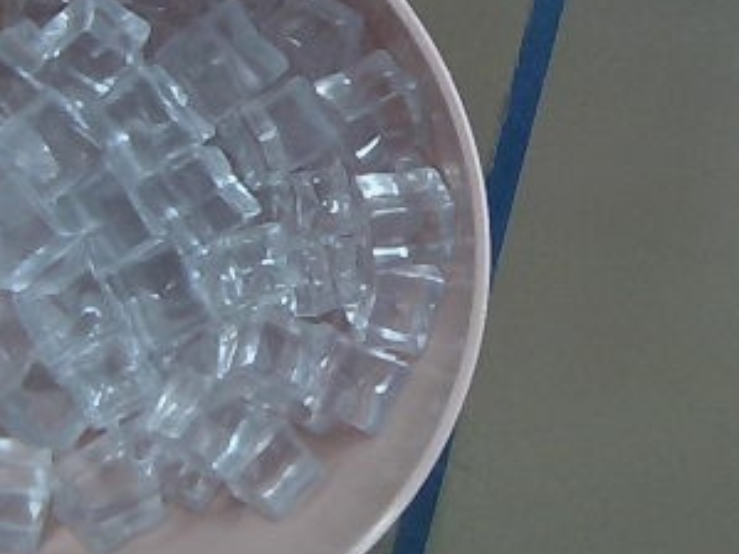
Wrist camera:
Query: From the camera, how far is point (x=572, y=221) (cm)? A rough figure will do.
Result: 36 centimeters
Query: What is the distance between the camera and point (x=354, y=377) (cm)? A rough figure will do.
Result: 33 centimeters
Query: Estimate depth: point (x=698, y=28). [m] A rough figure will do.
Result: 0.35 meters
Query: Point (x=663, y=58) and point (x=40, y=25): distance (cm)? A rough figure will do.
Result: 19 centimeters
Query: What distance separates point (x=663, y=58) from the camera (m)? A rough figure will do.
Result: 0.35 meters
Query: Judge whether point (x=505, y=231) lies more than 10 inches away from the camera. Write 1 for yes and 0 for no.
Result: 1
